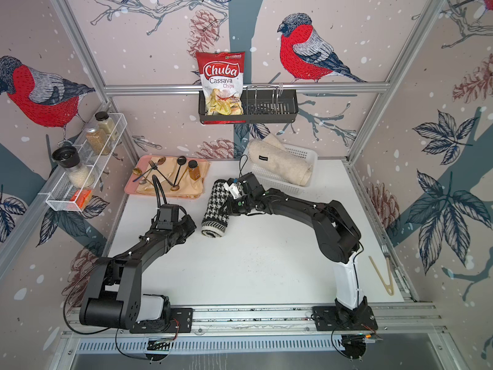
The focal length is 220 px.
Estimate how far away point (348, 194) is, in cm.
108.0
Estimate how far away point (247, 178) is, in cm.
76.4
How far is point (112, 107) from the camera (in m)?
0.994
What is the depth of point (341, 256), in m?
0.530
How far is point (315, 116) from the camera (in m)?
1.112
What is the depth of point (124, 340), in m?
0.719
